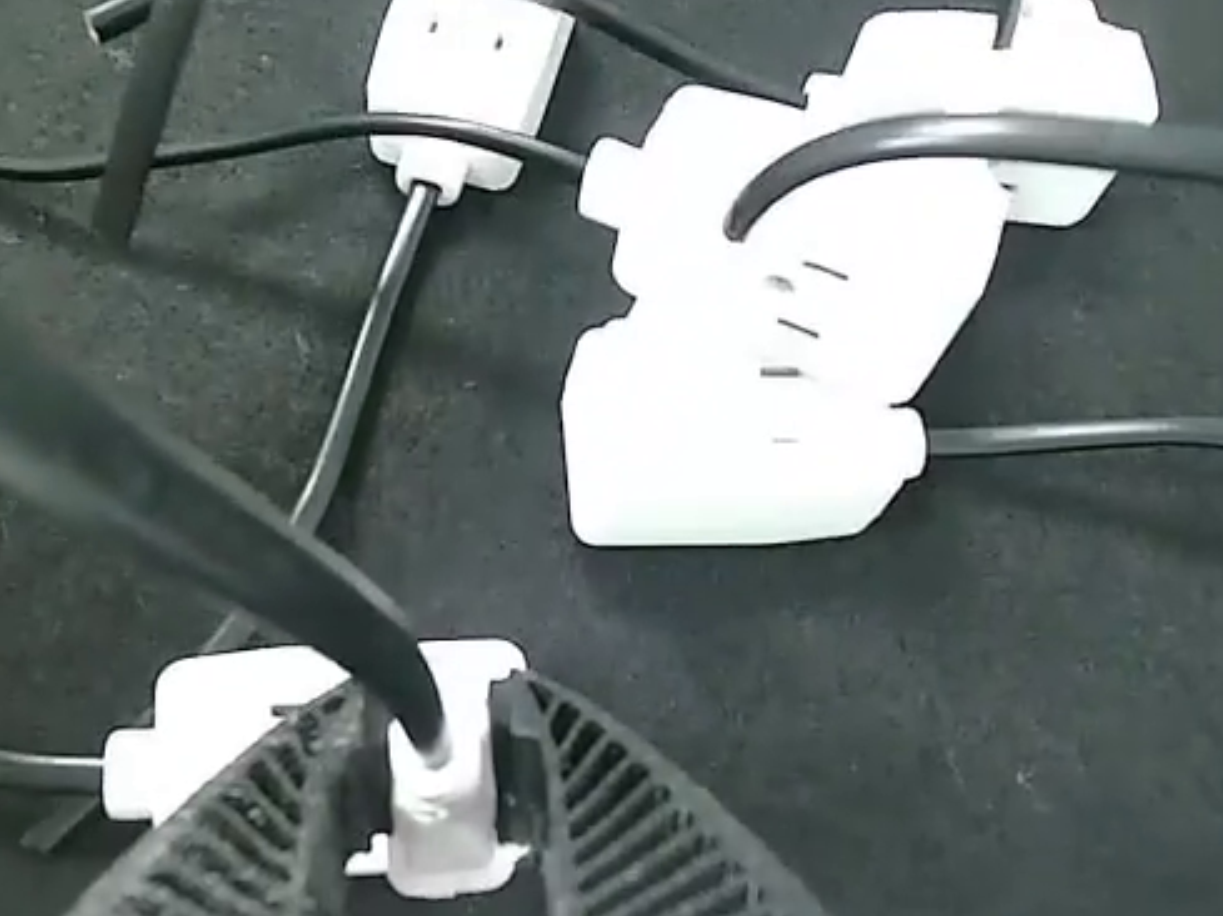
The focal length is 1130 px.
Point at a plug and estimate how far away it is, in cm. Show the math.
Pixel: (701, 444)
Opposite edges: (563, 426), (921, 426)
Apparent span = 921 - 563 = 358 px
True span ≈ 5.5 cm
Distance from the camera = focal length × true span / apparent span = 1130 × 5.5 / 358 = 17.4 cm
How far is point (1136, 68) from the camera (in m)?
0.190
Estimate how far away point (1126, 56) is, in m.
0.190
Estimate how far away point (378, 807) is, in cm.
12.2
